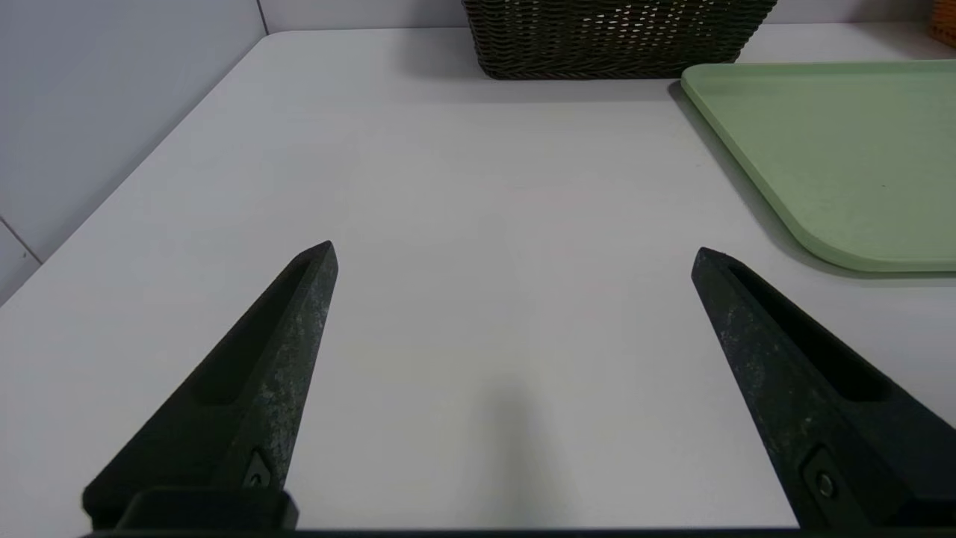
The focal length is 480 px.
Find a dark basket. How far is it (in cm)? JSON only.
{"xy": [542, 38], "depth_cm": 41.3}
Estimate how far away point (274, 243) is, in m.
0.280
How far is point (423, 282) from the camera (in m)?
0.254
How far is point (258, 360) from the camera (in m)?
0.080
